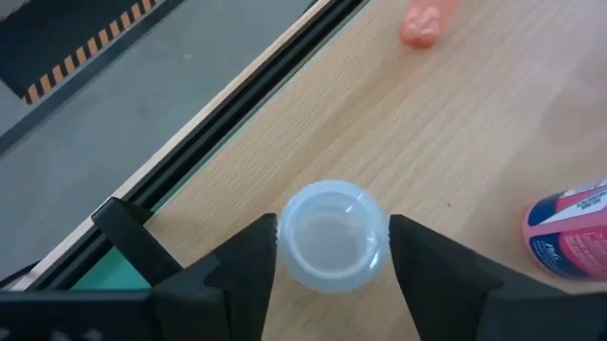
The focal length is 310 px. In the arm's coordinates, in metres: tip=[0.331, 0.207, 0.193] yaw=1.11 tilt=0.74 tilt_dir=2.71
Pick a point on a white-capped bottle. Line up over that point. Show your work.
White-capped bottle: at (333, 235)
Going straight down, the gripper lands at: (333, 230)
Gap right in the image ≈ 0.000 m
Gap up in the image ≈ -0.001 m
Image right, in the arm's axes = (cos(yaw), sin(yaw)) = (cos(1.11), sin(1.11)) = (0.445, 0.896)
Image up, in the arm's axes = (-sin(yaw), cos(yaw)) = (-0.896, 0.445)
Move = gap right × image right + gap up × image up = 0.000 × (0.445, 0.896) + (-0.001) × (-0.896, 0.445) = (0.001, 0.000) m
Goal = tip + move = (0.331, 0.207) + (0.001, 0.000) = (0.332, 0.207) m
Length of the move = √(0.001² + 0.000²) = 0.001 m
Already lined up (within 0.02 m)? 0.001 < 0.02, so yes
